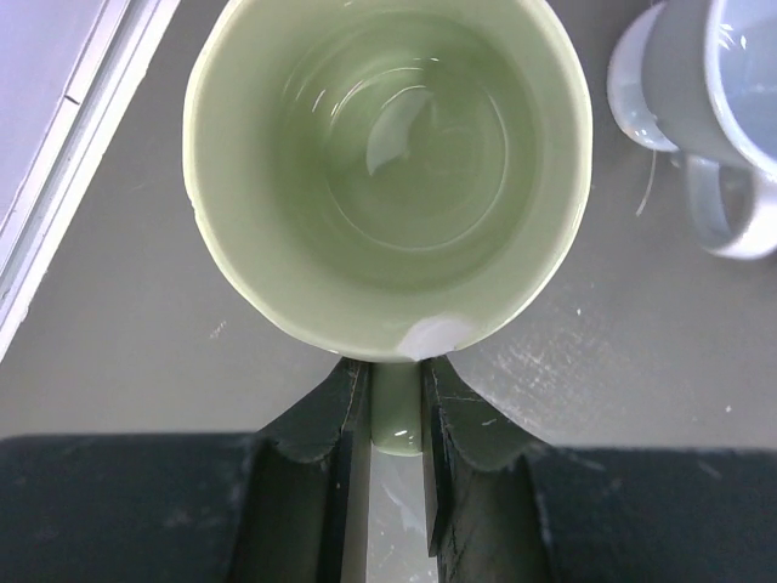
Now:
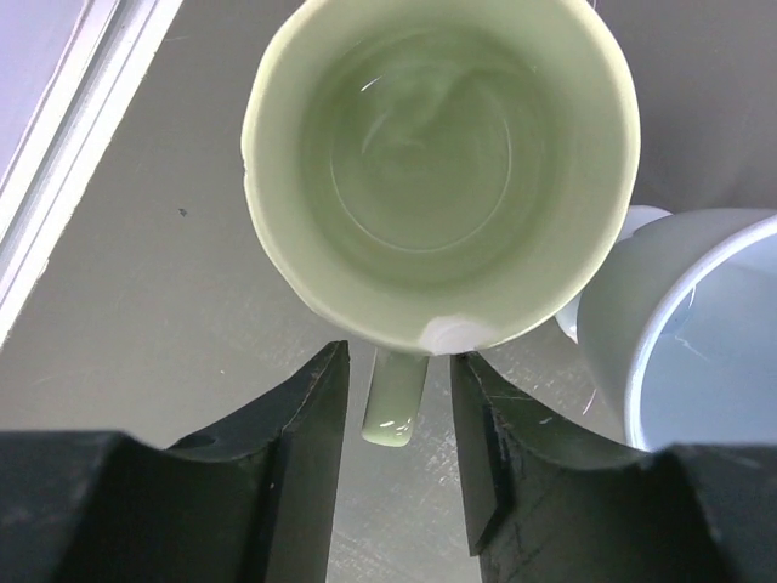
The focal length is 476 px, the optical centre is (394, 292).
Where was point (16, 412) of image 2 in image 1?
[112, 223]
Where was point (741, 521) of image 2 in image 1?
on the gripper
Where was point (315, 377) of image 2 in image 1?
on the gripper
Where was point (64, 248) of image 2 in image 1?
[162, 55]
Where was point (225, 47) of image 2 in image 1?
out of view
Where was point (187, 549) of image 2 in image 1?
on the gripper
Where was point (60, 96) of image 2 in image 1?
out of view
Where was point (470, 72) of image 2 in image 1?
out of view
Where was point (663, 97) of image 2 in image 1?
out of view
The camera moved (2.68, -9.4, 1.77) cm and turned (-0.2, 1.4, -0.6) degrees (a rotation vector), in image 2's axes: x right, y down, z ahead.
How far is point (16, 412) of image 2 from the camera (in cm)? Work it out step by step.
Match in image 1: (112, 223)
Lens distortion: small
Corrected for the turn = (112, 223) rotated by (0.2, -1.4, 0.6) degrees = (97, 217)
Disparity in y = 217 - 412 = -195 px
Pixels from centre = 217 - 292 = -75 px
Depth = (focal length × move down - pixels from centre × move ahead) / disparity = (476 × (-9.4) - (-75) × 1.77) / (-195) = (-4474.4 - (-132.75)) / (-195) = -4341.65 / (-195) = 22.3 cm
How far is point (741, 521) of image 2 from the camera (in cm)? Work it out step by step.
Match in image 1: it moves with the camera, so can't triangulate
Estimated depth ≈ 3.0 cm
